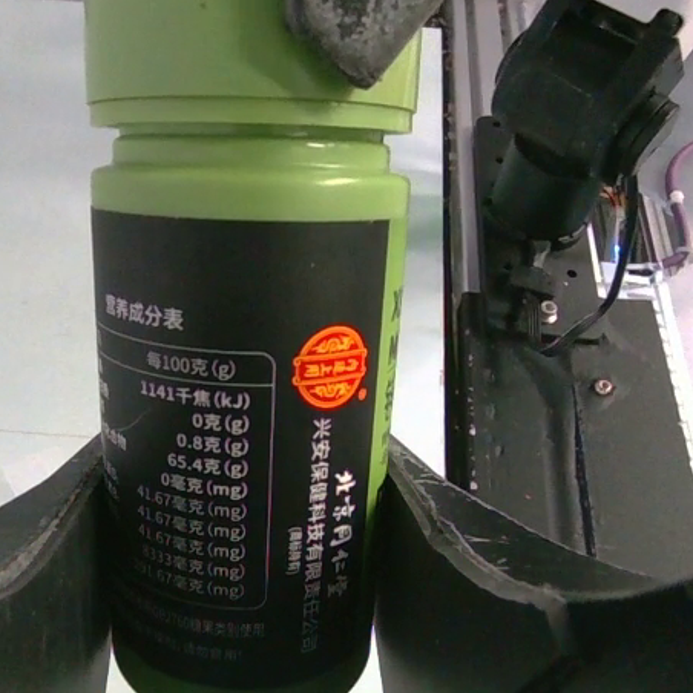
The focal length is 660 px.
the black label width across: 0.044 meters
